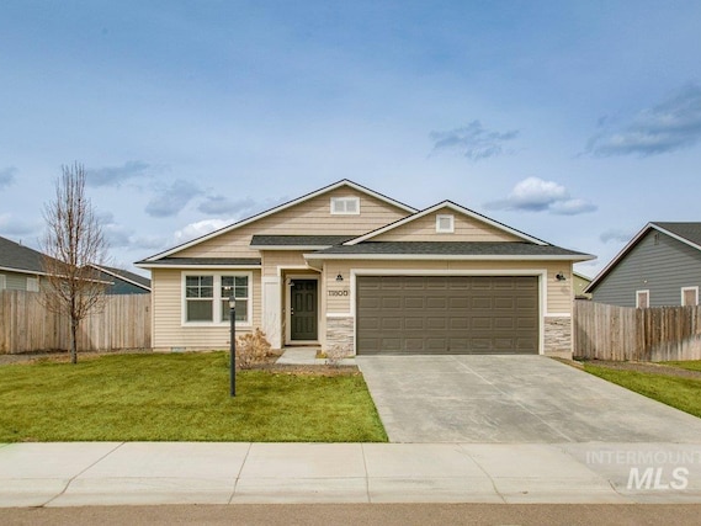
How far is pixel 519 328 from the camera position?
15168 mm

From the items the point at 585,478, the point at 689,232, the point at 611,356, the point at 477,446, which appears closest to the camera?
the point at 585,478

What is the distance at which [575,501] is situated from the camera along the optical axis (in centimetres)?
556

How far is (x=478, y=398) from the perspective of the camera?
10.2 meters

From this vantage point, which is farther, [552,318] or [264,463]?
[552,318]

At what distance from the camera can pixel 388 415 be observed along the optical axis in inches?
349

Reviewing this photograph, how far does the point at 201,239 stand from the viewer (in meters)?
18.4

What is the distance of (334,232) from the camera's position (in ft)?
62.0

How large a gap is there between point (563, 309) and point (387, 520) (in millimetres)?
11850

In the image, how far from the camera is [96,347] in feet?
61.7

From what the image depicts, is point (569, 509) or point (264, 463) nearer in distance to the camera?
point (569, 509)

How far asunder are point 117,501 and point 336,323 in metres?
9.68

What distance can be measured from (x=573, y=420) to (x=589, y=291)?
23.5 meters

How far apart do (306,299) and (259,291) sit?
167 cm

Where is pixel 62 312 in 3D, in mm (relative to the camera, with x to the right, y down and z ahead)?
(-10129, 1732, 17961)

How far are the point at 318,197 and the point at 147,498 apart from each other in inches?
565

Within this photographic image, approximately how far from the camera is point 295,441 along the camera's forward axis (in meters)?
7.30

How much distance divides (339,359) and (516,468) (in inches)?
328

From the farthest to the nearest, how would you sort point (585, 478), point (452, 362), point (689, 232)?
point (689, 232)
point (452, 362)
point (585, 478)

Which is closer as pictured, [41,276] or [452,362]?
[452,362]

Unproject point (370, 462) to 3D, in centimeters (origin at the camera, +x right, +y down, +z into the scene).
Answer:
(25, 252, 650)

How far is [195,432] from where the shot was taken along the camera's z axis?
7.61m

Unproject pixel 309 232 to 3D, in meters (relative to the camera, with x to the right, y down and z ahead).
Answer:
(-1.49, -1.13, 18.86)
